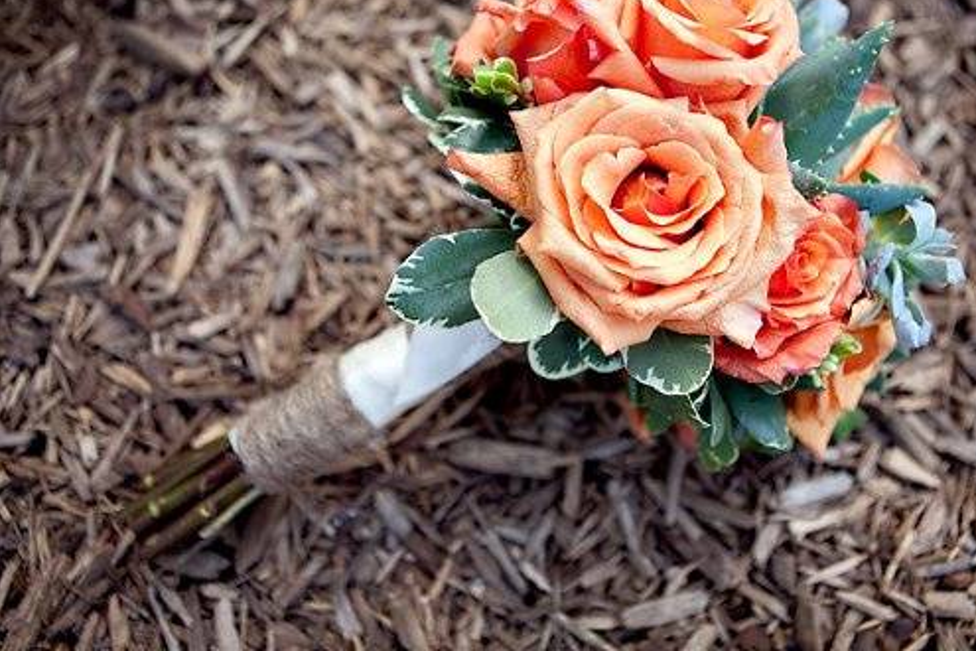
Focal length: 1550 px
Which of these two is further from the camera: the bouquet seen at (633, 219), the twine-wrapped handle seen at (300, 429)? the twine-wrapped handle
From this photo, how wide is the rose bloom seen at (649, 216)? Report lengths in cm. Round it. approx. 10 cm
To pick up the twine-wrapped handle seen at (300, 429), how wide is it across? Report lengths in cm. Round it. approx. 3 cm
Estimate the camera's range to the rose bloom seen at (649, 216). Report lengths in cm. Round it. approx. 46 cm
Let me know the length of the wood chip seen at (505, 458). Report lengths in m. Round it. approx. 0.05 m
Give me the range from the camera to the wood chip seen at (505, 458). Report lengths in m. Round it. approx. 0.62 m
